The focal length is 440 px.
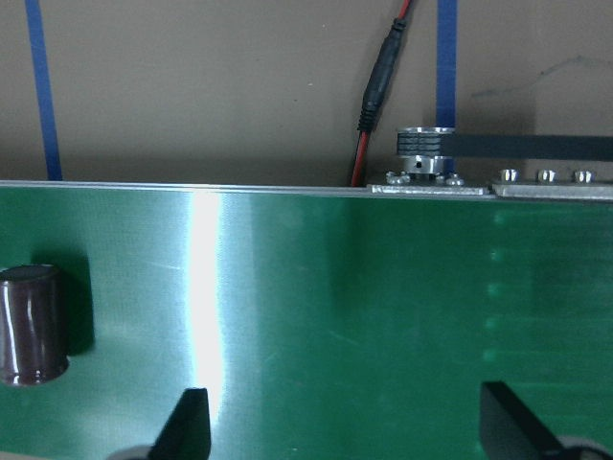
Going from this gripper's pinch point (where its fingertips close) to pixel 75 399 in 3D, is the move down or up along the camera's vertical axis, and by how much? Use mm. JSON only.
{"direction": "down", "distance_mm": 33}

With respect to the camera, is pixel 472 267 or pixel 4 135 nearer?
pixel 472 267

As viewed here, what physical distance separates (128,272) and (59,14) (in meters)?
0.17

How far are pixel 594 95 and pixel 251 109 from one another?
0.601 ft

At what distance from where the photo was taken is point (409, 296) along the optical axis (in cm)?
19.6

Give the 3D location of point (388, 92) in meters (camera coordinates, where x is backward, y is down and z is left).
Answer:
(-0.243, -0.074, -0.042)

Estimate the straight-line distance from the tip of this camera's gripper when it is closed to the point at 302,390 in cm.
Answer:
5.9

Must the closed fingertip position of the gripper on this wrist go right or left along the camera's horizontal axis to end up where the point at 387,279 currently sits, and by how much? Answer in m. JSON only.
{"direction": "right", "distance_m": 0.022}

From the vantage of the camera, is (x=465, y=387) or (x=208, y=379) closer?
(x=465, y=387)

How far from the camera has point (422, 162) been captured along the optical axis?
0.675 ft

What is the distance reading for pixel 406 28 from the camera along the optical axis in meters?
0.23

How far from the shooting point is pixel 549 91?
0.23 meters

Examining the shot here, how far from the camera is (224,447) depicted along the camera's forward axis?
22.4 centimetres

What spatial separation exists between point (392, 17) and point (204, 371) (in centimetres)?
20.8

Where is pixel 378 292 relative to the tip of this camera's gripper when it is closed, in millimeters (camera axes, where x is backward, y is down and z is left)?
(-38, -31, -19)

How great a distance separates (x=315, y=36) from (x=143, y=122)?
11.6 centimetres

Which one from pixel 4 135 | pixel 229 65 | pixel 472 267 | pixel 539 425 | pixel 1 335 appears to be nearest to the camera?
pixel 539 425

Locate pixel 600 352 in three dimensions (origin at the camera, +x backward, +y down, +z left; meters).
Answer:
(-0.186, 0.053, -0.122)

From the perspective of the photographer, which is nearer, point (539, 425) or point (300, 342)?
point (539, 425)

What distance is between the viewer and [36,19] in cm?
26.8

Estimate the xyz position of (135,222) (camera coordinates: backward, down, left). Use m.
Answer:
(-0.212, -0.002, 0.084)

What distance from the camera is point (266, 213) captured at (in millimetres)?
199

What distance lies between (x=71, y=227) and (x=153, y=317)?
0.06 m

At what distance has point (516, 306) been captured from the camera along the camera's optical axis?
0.19m

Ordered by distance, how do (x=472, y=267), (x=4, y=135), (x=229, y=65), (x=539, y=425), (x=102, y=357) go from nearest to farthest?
(x=539, y=425) → (x=472, y=267) → (x=102, y=357) → (x=229, y=65) → (x=4, y=135)

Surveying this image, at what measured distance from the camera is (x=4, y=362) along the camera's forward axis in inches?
8.36

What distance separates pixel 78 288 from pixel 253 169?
0.373 feet
